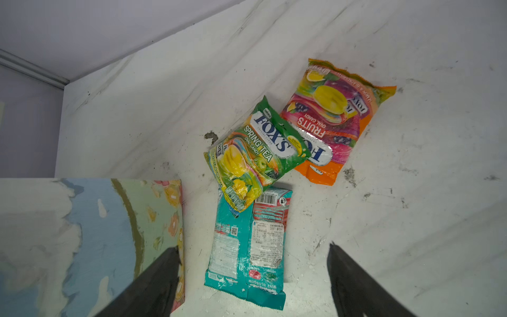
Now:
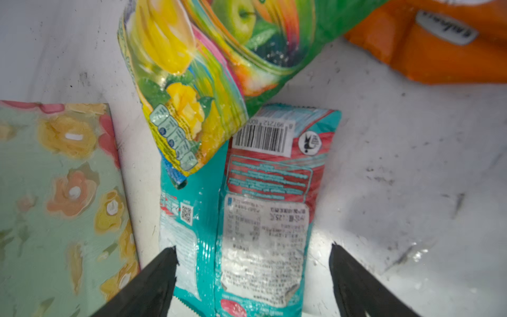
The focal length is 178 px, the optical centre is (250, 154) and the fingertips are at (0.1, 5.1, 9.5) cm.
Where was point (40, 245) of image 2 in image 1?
[165, 247]
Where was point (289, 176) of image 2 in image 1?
[276, 212]
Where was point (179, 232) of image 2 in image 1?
[229, 241]
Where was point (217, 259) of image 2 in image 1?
[248, 249]
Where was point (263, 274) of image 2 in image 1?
[267, 253]
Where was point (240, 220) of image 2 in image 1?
[258, 231]
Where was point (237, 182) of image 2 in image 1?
[257, 215]
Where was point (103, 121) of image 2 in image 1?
[180, 189]
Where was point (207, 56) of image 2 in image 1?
[250, 172]
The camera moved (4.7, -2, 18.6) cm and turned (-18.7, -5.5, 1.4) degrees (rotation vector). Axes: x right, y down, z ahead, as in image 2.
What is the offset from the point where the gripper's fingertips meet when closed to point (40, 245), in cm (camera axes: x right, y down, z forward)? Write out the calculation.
Match in image 1: (165, 247)
Lens distortion: small
Without the rotation = (165, 247) rotated by (18.7, 5.5, -1.4) degrees = (194, 181)
Parallax in x = 194 - 40 = 154 px
Pixels from centre = 194 - 250 = -56 px
Depth = (focal length × move right - pixels from centre × move ahead) / parallax = (178 × 4.7 - (-56) × 18.6) / 154 = (836.6 - (-1041.6)) / 154 = 1878.2 / 154 = 12.2 cm
Right of the camera ≈ -14.5 cm
Down from the camera ≈ 5.8 cm
From the fingertips = (right, down, depth) - fingertips = (-14.5, 5.8, 12.2) - (0.1, 5.1, 9.5) = (-14.6, 0.7, 2.7) cm
If I closed now, would that point be between the fingertips? no
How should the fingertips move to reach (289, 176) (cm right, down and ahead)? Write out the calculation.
Match in image 1: (276, 212)
Lens distortion: small, but non-square pixels can throw off triangulation
Estimated depth ≈ 9.6 cm
Right of the camera = (x - centre x) × depth / focal length = (289 - 250) × 9.6 / 178 = 2.1 cm
Down from the camera = (y - centre y) × depth / focal length = (176 - 154) × 9.6 / 178 = 1.2 cm
From the fingertips = (right, down, depth) - fingertips = (2.1, 1.2, 9.6) - (0.1, 5.1, 9.5) = (2.0, -3.9, 0.1) cm
If I closed now, would that point be between the fingertips? no
